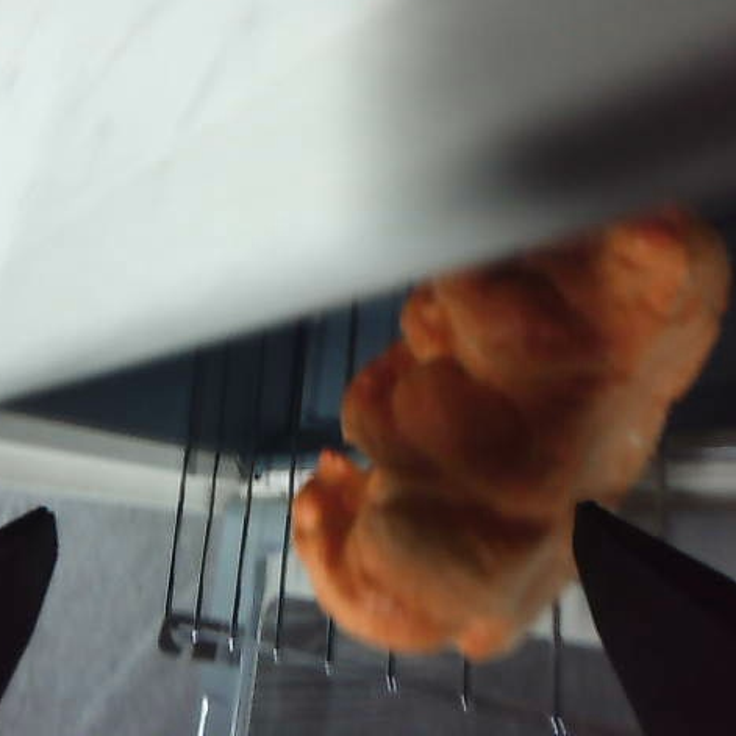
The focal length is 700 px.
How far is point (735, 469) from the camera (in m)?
0.162
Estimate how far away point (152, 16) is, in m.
0.066
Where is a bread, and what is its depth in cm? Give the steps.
Position in the image: (536, 372)
Edges: (397, 343), (624, 491)
Size in the image = √((624 − 397)² + (491 − 343)²) = 271 px
Physical size ≈ 5.2 cm
Depth = focal length × physical size / size in the image = 700 × 5.2 / 271 = 13.4 cm
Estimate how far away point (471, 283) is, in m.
0.129
